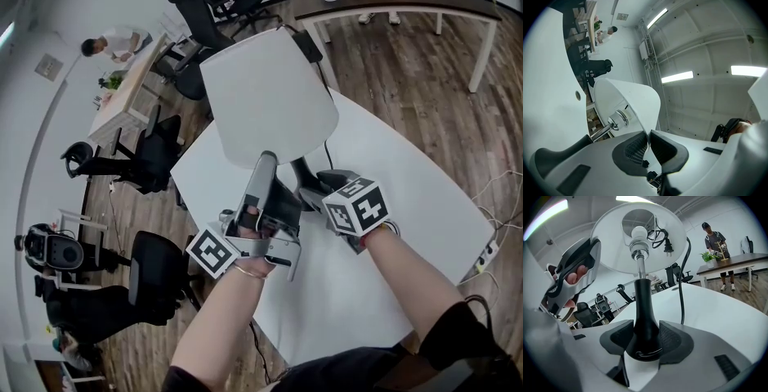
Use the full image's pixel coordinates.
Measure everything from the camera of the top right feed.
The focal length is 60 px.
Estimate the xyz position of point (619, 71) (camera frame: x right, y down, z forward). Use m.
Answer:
(-1.249, -1.270, 2.697)

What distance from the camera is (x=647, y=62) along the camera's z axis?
2.811 metres

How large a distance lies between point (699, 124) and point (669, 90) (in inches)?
94.79

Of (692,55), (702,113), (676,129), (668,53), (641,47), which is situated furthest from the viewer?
(676,129)

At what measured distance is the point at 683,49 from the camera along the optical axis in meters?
1.782

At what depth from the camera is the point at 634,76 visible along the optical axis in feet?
10.168

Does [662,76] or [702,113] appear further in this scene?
[662,76]

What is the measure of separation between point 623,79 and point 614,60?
3.413ft

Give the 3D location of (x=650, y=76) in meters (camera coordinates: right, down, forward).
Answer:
(0.260, -1.143, 3.119)

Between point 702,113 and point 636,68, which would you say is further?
point 636,68

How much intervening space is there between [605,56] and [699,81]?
4.183m

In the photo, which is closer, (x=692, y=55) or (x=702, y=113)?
(x=692, y=55)

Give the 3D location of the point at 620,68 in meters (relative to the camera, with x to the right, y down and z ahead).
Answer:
(-1.209, -1.445, 2.714)

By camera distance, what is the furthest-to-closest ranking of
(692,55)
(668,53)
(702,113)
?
(668,53)
(702,113)
(692,55)

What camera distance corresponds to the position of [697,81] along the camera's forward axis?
74.73 inches

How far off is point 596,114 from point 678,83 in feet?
12.841

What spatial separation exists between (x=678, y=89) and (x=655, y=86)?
49.30 inches

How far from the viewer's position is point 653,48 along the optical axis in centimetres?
230.7

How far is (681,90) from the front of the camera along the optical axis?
2668 millimetres

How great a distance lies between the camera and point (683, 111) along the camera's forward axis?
283.2 cm

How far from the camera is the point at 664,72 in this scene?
9.860ft

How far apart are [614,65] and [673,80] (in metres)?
2.653

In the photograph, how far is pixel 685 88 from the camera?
8.124 ft
